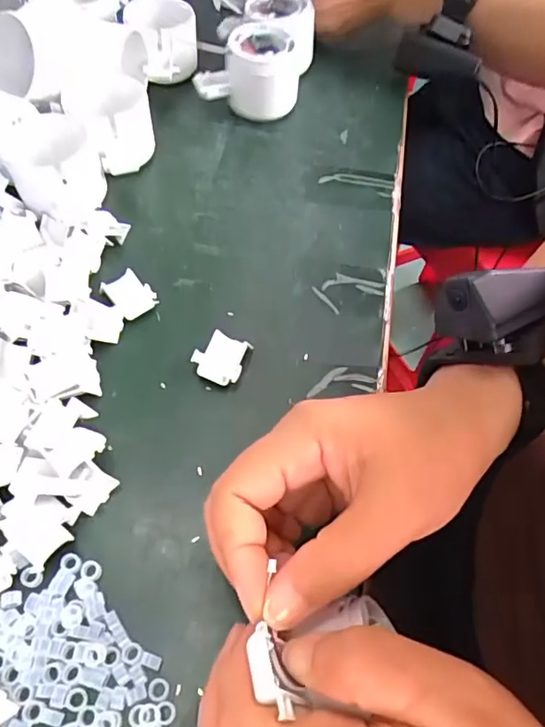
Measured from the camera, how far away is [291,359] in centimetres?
33.3

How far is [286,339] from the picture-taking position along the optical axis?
0.34 meters

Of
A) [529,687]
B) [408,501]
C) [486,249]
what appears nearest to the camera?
[408,501]

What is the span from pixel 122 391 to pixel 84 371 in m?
0.02

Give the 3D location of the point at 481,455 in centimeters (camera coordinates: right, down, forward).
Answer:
(8.8, 3.9, 22.7)

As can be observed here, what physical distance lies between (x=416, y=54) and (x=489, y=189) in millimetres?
277

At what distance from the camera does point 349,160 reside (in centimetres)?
43.7

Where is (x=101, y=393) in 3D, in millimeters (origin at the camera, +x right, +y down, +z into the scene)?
(-98, 17, 314)

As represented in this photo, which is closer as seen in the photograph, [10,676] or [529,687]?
[10,676]

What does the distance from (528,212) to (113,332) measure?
0.60 meters

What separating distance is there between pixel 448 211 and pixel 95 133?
494 mm

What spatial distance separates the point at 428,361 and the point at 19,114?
0.32 metres

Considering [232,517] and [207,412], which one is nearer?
[232,517]

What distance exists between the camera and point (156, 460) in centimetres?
29.6

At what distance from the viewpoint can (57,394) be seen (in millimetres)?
299

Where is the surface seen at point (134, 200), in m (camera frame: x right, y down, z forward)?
(-0.100, -0.117, 0.397)

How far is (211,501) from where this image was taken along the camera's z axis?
0.693ft

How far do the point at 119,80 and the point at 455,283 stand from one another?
319 mm

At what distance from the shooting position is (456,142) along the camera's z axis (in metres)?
0.68

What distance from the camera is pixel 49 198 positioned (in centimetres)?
35.9

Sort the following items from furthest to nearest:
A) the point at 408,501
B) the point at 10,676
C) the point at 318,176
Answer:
the point at 318,176, the point at 10,676, the point at 408,501

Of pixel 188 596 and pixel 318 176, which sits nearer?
pixel 188 596

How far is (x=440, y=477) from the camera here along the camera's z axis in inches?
7.88
